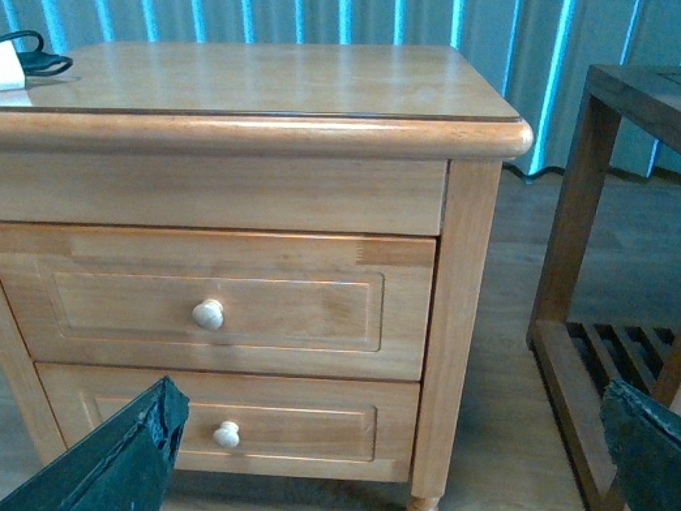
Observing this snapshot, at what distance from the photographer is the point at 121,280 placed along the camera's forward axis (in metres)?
0.437

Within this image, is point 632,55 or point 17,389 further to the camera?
point 632,55

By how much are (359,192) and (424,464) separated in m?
0.307

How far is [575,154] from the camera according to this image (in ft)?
2.414

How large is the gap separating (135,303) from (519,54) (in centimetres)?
144.2

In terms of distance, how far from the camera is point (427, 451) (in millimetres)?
514

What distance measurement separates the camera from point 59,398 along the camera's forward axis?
51.4 cm

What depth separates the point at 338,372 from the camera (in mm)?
471

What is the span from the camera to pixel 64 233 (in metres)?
0.418

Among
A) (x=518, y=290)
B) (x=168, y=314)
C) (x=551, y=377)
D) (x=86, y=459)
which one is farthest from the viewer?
(x=518, y=290)

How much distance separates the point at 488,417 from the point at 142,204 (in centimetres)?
59.0

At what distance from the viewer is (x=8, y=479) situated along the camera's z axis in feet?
2.189

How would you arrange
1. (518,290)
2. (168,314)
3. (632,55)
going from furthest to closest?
(632,55) > (518,290) > (168,314)

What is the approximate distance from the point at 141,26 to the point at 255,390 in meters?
1.474

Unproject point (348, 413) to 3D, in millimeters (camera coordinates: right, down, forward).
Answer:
(8, 154, 498)

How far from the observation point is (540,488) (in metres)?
0.656

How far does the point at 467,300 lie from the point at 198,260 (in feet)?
0.725

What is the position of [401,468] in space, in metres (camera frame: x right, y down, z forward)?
(0.063, 0.223, 0.534)

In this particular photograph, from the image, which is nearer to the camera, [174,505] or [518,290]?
[174,505]

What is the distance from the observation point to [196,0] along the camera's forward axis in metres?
1.554

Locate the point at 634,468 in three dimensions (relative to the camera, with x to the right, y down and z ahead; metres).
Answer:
(0.051, 0.037, 0.088)

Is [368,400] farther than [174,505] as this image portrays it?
No

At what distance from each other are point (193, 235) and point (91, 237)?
8.6 centimetres
